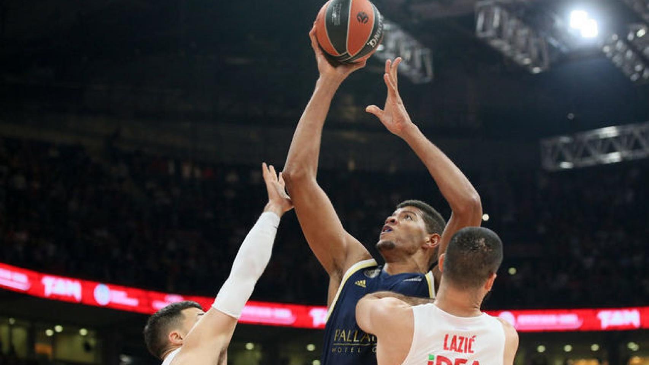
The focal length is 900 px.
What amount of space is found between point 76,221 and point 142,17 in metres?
4.70

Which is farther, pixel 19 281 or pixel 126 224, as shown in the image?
pixel 126 224

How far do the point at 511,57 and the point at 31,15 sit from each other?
9105 millimetres

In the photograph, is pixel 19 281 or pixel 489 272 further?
pixel 19 281

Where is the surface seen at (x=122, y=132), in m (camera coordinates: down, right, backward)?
(-1.08, -4.35, -19.41)

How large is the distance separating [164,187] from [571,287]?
27.2 ft

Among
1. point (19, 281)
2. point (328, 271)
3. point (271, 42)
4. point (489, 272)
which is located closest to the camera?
point (489, 272)

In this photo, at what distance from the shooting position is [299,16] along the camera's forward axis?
18.0 meters

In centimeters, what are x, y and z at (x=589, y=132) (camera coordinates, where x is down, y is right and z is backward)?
(-107, 562, -1912)

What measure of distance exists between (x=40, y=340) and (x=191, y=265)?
3134mm

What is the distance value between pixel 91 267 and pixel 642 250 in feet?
34.9

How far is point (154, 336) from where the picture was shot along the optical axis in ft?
11.6

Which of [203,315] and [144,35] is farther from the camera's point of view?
[144,35]

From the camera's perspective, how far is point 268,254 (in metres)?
3.34

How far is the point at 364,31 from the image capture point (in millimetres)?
4281

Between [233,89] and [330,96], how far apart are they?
1640 centimetres

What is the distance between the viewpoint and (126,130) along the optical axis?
19.4m

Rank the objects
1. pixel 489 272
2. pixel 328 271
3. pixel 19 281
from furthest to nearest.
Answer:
pixel 19 281
pixel 328 271
pixel 489 272

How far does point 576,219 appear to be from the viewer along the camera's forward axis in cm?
1980

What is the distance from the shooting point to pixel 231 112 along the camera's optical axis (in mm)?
20406

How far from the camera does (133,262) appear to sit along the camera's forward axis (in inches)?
609

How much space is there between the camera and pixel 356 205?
65.1ft

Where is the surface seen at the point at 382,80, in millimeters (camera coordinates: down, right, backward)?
(-2375, 1353, -20891)
